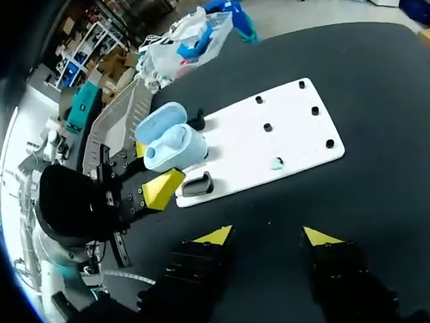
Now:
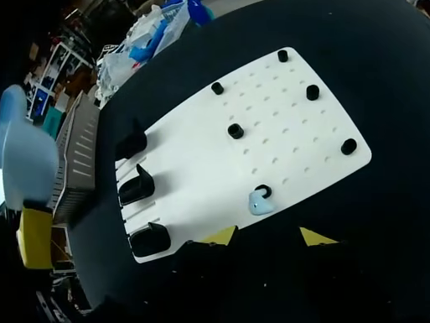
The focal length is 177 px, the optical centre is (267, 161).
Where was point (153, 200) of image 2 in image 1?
[205, 162]
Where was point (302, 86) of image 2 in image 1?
[309, 106]
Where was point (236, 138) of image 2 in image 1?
[267, 131]
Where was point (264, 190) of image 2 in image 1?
[279, 160]
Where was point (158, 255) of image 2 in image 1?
[200, 198]
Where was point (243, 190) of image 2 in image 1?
[267, 159]
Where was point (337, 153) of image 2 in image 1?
[323, 146]
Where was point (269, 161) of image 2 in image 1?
[284, 146]
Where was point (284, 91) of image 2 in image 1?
[299, 108]
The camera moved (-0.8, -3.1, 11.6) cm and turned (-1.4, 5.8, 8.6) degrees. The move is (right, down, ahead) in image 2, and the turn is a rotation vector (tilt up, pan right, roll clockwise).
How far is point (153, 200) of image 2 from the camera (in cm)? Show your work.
Match in image 1: (205, 162)
Lens distortion: too large to triangulate
Depth by eye: about 16.8 cm
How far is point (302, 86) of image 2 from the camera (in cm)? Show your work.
Match in image 1: (309, 106)
Lens distortion: too large to triangulate
Depth by eye: about 16.3 cm
